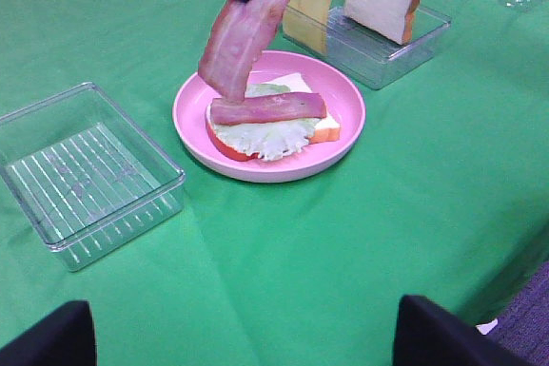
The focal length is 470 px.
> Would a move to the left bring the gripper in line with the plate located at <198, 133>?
Yes.
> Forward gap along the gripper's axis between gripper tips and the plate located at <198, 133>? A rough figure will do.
0.42 m.
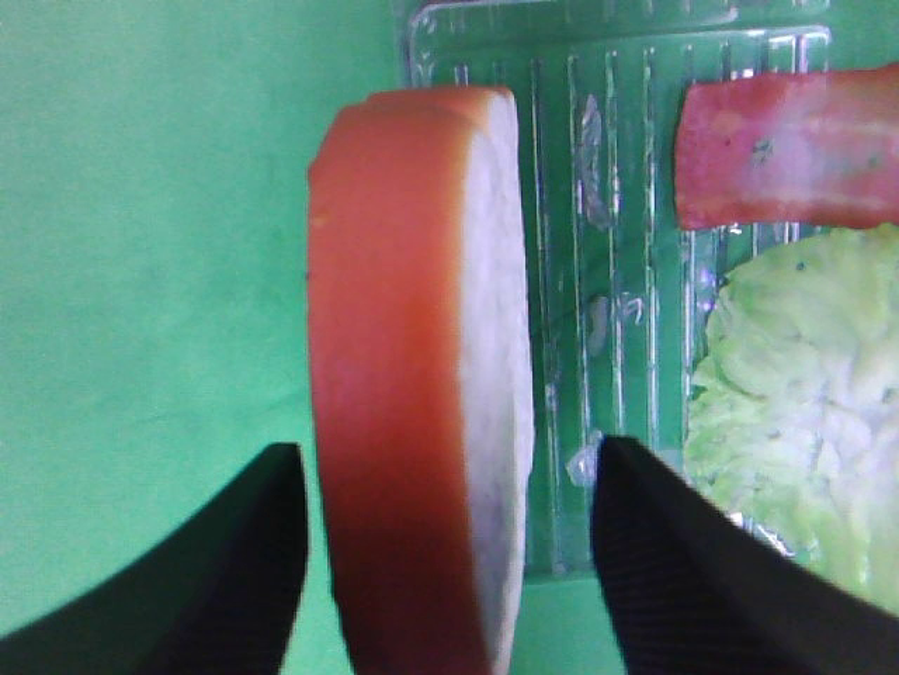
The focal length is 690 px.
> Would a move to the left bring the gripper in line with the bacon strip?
No.
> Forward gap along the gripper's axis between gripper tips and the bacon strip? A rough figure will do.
0.11 m.
